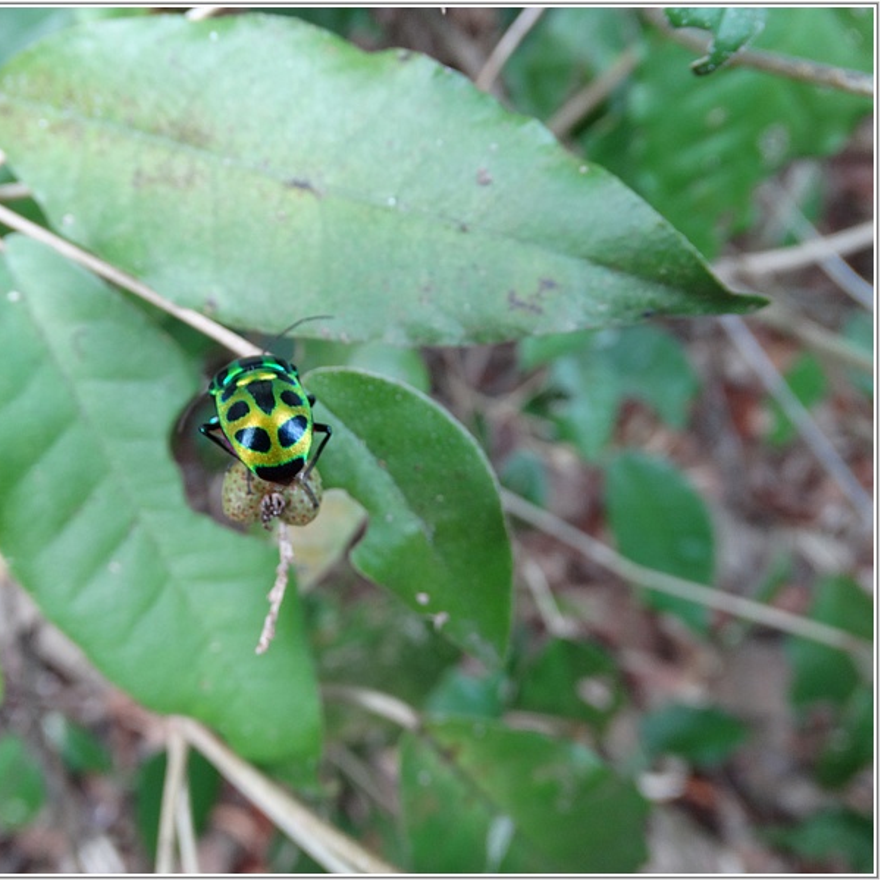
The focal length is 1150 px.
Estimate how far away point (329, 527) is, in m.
0.128
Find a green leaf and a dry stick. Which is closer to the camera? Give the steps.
Green leaf: at (331, 185), depth ≈ 11.3 cm
Dry stick: at (677, 583), depth ≈ 21.4 cm
Depths: 11.3 < 21.4
Closer to the camera: green leaf
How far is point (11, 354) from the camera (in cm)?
12.2
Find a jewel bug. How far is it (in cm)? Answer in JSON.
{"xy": [266, 419], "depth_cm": 10.4}
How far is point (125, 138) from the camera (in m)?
0.118
